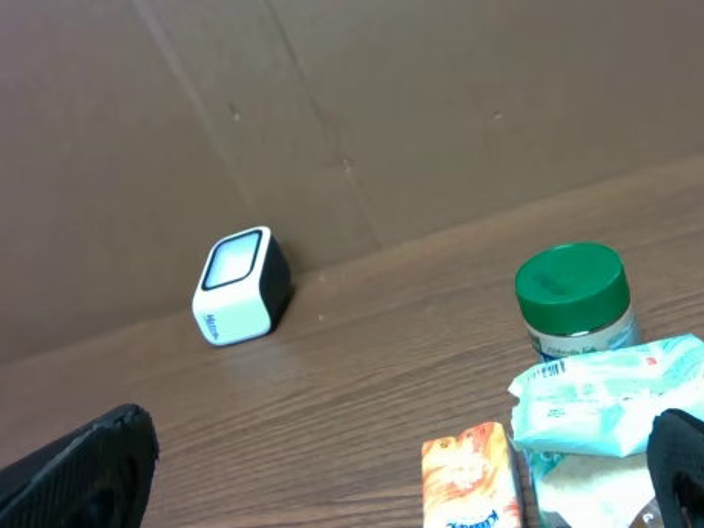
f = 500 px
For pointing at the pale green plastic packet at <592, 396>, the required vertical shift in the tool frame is down.
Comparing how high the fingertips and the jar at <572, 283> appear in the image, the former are lower.
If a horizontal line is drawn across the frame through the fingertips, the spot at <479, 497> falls below it.
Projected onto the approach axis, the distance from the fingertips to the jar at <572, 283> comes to 18.6 cm.
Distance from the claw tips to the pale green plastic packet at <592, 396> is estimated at 19.3 cm.
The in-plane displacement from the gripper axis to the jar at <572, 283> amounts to 9.2 cm right and 6.8 cm down.
